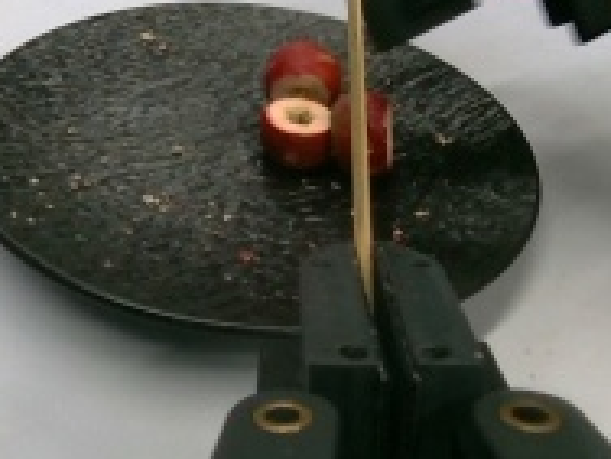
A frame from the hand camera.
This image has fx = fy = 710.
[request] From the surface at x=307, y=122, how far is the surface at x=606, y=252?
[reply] Straight line: 0.124 meters.
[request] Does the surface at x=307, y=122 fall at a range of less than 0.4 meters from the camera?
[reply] yes
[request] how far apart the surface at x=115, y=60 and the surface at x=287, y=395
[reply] They're about 0.254 meters apart.
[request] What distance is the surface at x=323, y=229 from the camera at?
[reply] Roughly 0.242 meters from the viewpoint.
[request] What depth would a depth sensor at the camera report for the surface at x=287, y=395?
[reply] Approximately 0.075 meters.
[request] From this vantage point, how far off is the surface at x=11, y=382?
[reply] It's roughly 0.188 meters from the lens.
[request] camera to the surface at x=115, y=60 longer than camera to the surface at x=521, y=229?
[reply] yes
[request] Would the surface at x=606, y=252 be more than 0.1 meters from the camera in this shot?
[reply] yes
